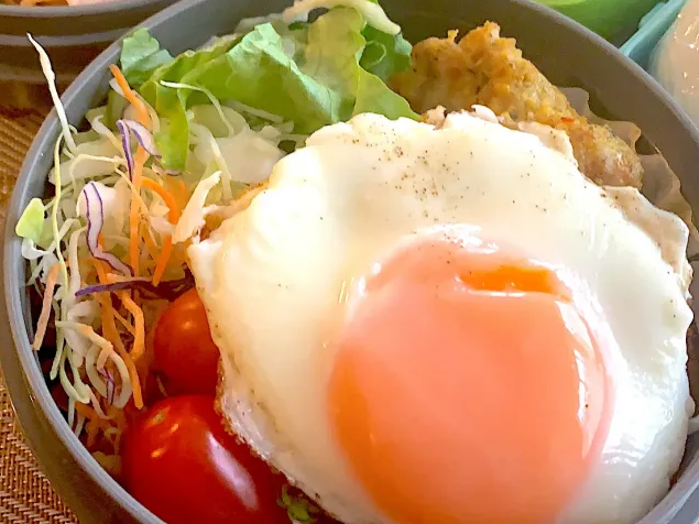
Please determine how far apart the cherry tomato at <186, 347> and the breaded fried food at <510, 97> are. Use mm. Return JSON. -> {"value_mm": 83}
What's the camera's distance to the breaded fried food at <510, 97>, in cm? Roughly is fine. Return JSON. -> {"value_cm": 29}
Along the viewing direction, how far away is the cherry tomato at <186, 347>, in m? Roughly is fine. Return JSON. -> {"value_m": 0.26}
